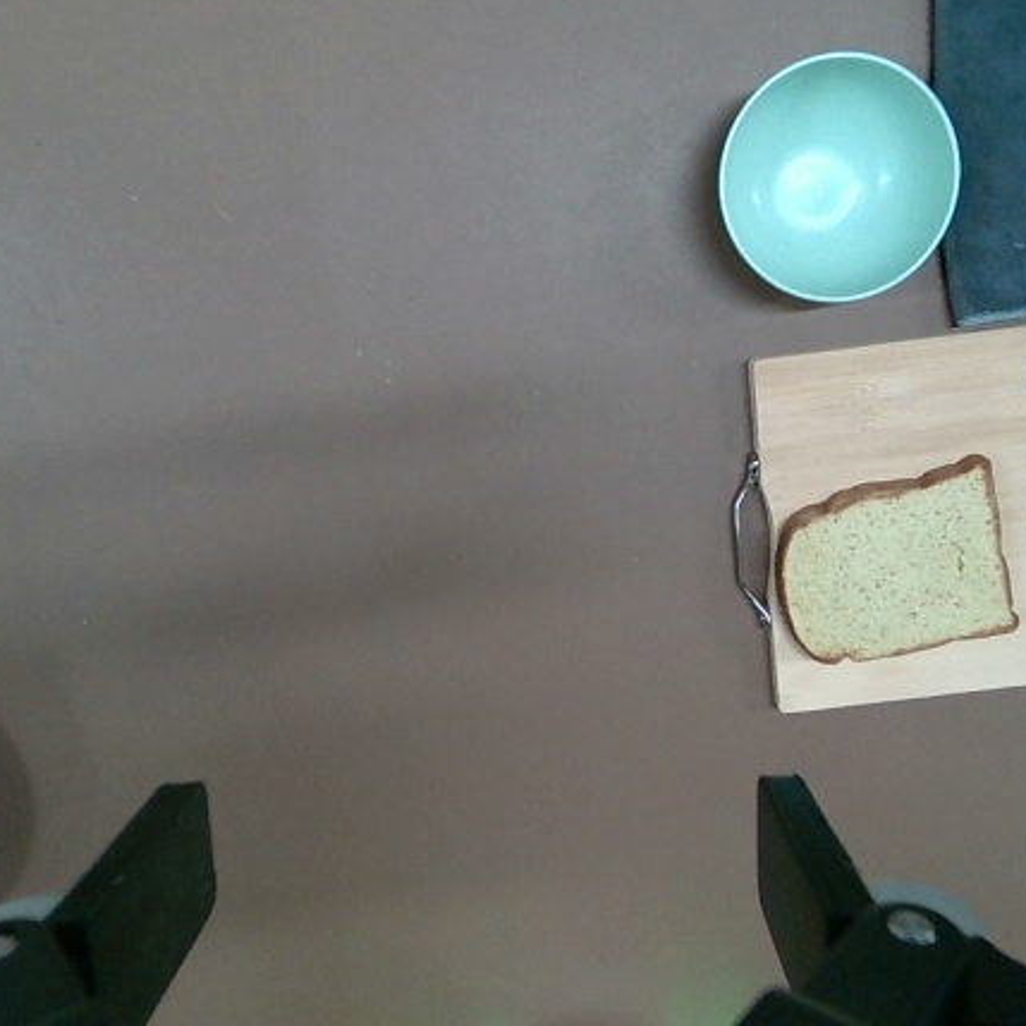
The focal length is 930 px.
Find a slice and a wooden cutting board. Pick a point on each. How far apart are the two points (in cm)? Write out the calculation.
Slice: pixel (890, 570), depth: about 58.2 cm
Wooden cutting board: pixel (847, 417), depth: about 57.6 cm
Offset across the image: about 10.1 cm
Depth offset = 58.2 - 57.6 = 0.6 cm
Straight-line distance = sqrt(offset across the image^2 + depth offset^2) = sqrt(10.1^2 + 0.6^2) = 10.1 cm
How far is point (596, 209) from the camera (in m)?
0.560
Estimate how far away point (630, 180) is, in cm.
55.7
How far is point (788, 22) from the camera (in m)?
0.540
